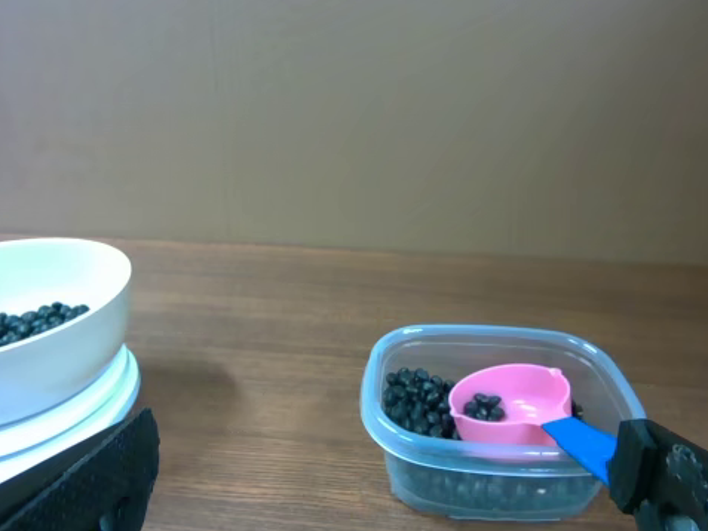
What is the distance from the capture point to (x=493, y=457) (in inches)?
9.25

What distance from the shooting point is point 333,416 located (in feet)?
1.19

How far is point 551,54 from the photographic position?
51.6 centimetres

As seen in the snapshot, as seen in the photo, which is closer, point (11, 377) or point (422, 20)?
point (11, 377)

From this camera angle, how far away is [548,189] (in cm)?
58.2

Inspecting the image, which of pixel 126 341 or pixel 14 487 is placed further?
pixel 126 341

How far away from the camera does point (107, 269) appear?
37.9 centimetres

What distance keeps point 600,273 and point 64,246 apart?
56.5 cm

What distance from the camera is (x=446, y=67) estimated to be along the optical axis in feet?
1.76

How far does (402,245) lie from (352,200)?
8.9 cm

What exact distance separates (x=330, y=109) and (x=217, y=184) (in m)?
0.17

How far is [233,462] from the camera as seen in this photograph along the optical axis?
1.068 feet

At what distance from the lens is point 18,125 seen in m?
0.62

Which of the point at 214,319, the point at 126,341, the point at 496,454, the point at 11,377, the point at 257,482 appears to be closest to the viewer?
the point at 496,454

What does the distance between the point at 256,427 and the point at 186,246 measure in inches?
13.95

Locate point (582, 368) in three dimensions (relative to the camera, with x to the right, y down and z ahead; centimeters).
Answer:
(15.5, 7.0, 31.4)

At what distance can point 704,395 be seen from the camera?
376 millimetres

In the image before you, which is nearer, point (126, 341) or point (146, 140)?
point (126, 341)

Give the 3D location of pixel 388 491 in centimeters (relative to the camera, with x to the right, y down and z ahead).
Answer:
(2.2, 14.3, 30.2)

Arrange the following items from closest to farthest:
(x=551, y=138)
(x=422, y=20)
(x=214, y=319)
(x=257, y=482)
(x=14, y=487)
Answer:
(x=14, y=487)
(x=257, y=482)
(x=214, y=319)
(x=422, y=20)
(x=551, y=138)

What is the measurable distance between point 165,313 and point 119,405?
158 mm

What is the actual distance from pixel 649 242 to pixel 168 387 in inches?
22.97

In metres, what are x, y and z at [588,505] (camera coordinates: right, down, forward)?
(0.136, 0.139, 0.266)
